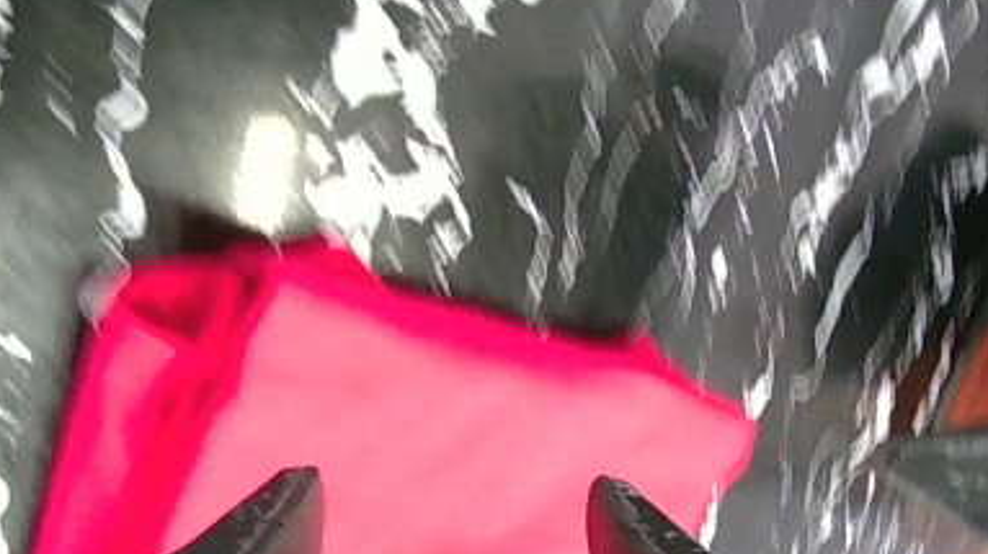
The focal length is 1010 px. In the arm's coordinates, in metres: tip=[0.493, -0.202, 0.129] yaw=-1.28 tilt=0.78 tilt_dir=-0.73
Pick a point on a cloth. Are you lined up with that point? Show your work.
Cloth: at (455, 429)
Spot straight below the gripper: (155, 280)
Error right in the image ≈ 0.068 m
Error up in the image ≈ -0.056 m
Image right, in the arm's axes = (cos(yaw), sin(yaw)) = (cos(-1.28), sin(-1.28)) = (0.287, -0.958)
Image up, in the arm's axes = (-sin(yaw), cos(yaw)) = (0.958, 0.287)
Move = error right × image right + error up × image up = 0.068 × (0.287, -0.958) + (-0.056) × (0.958, 0.287) = (-0.034, -0.081) m
Target = tip + move = (0.493, -0.202) + (-0.034, -0.081) = (0.459, -0.283) m
Length of the move = √((-0.034)² + (-0.081)²) = 0.088 m
Lined up (within 0.02 m)? 0.088 ≥ 0.02, so no
